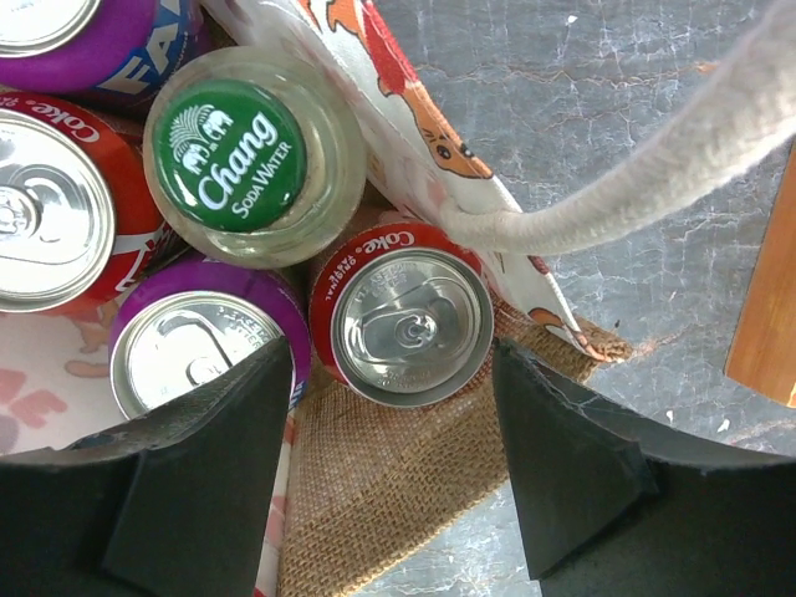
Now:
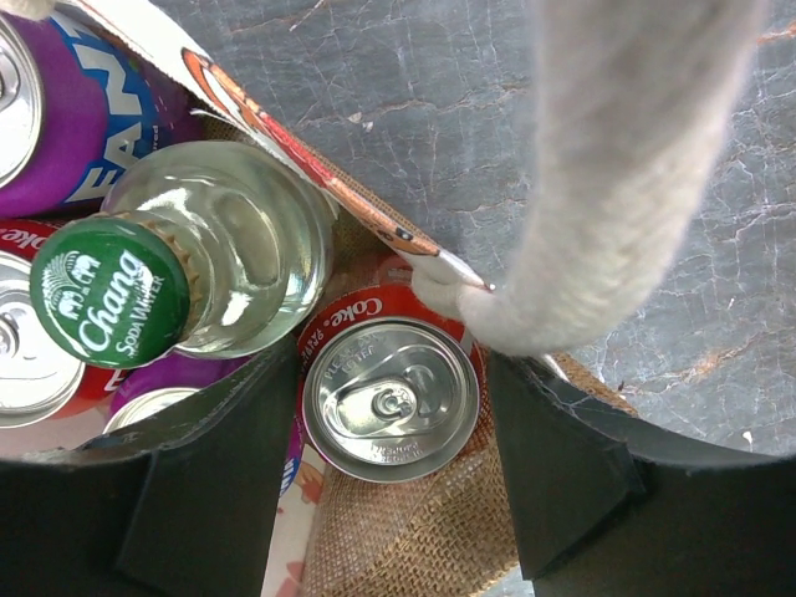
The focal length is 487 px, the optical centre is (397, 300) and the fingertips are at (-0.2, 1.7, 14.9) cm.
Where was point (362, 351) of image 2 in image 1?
[394, 278]
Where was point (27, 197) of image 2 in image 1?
[65, 71]
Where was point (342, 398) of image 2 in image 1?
[368, 322]
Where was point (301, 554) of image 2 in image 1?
[283, 489]
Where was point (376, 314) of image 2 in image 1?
[409, 245]
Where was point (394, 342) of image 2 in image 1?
[424, 272]
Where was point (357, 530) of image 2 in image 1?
[343, 465]
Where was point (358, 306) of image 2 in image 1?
[391, 237]
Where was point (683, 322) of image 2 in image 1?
[632, 308]
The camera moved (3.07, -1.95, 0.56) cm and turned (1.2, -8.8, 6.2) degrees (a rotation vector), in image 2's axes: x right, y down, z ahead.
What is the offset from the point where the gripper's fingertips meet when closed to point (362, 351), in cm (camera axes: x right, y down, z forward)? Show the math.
Match in image 1: (394, 278)
Lens distortion: small
With the camera's turn undone = (394, 278) rotated by (-1.2, 8.8, -6.2) degrees = (467, 284)
Shift in x = 467 − 362 = 105 px
Pixels from centre = 467 − 397 = 70 px
Depth = (focal length × move right − pixels from centre × move ahead) ÷ shift = (487 × 3.07 − 70 × 0.56) ÷ 105 = (1495.09 − 39.2) ÷ 105 = 1455.89 ÷ 105 = 13.9 cm
Right of the camera = (x − centre x) × depth ÷ focal length = (362 − 397) × 13.9 ÷ 487 = -1.0 cm
Down from the camera = (y − centre y) × depth ÷ focal length = (351 − 300) × 13.9 ÷ 487 = 1.5 cm
Offset = (right, down, depth) − fingertips = (-1.0, 1.5, 13.9) − (-0.2, 1.7, 14.9) = (-0.8, -0.2, -1.0) cm
Between the fingers? yes
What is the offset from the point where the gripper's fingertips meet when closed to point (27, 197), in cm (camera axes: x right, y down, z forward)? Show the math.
Match in image 1: (65, 71)
Lens distortion: small
With the camera's turn undone = (65, 71) rotated by (-1.2, 8.8, -6.2) degrees = (148, 132)
Shift in x = 148 − 27 = 121 px
Pixels from centre = 148 − 397 = -249 px
Depth = (focal length × move right − pixels from centre × move ahead) ÷ shift = (487 × 3.07 − (-249) × 0.56) ÷ 121 = (1495.09 − (-139.44)) ÷ 121 = 1634.53 ÷ 121 = 13.5 cm
Right of the camera ≈ -10.4 cm
Down from the camera ≈ -2.9 cm
Offset = (right, down, depth) − fingertips = (-10.4, -2.9, 13.5) − (-0.2, 1.7, 14.9) = (-10.2, -4.6, -1.4) cm
Between the fingers? no
